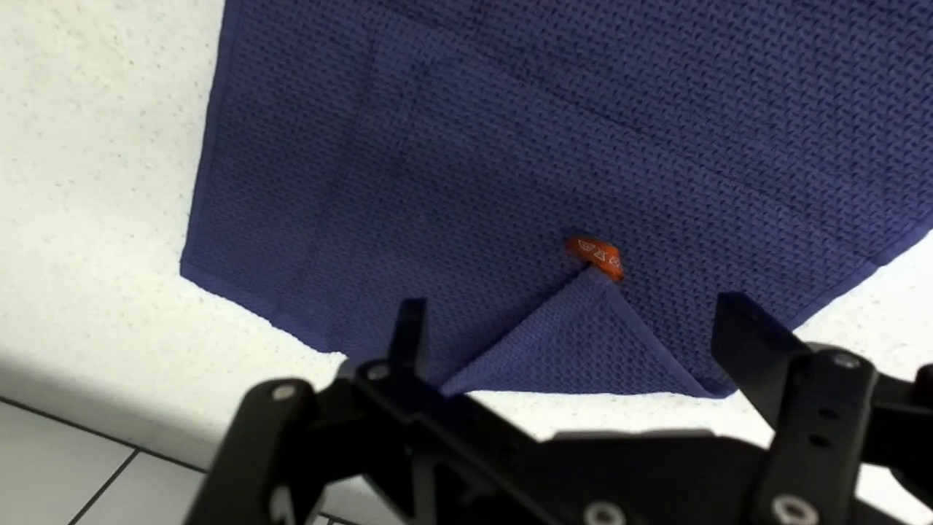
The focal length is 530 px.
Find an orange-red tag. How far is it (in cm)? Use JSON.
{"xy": [598, 257], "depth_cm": 28.2}
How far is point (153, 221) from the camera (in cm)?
35.3
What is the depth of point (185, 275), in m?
0.368
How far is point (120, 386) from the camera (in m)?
0.471
